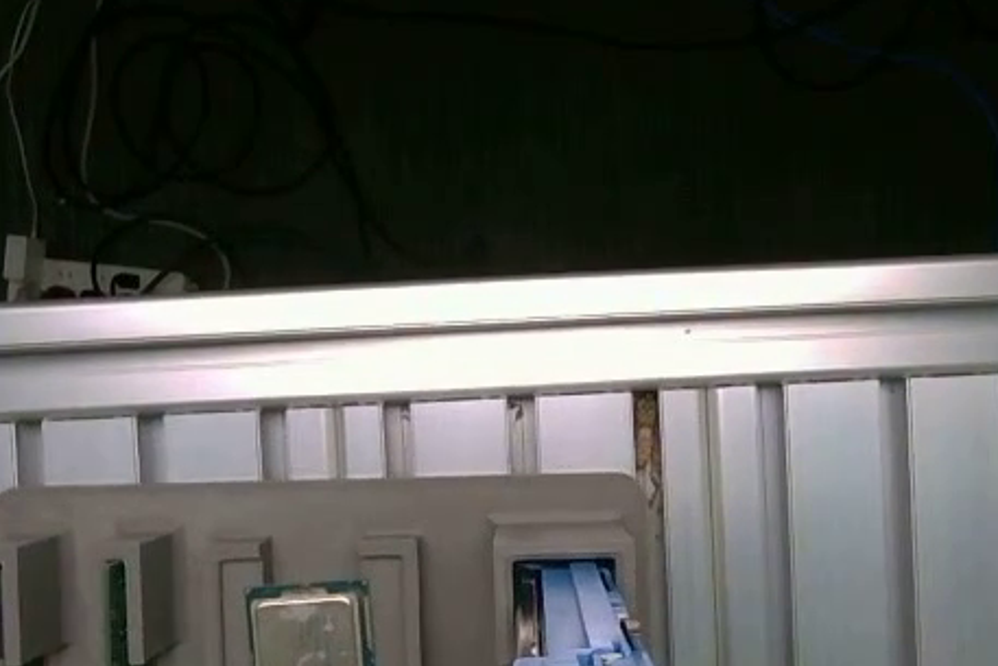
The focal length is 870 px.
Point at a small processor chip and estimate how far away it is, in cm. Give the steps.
Position in the image: (311, 658)
Endpoints: (251, 649), (367, 640)
Apparent span = sqrt((367 - 251)^2 + (649 - 640)^2) = 116 px
Actual span ≈ 3.5 cm
Depth = focal length * actual span / apparent span = 870 * 3.5 / 116 = 26.2 cm
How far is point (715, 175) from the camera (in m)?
1.095
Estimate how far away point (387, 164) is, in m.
1.094
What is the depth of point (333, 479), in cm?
27.5
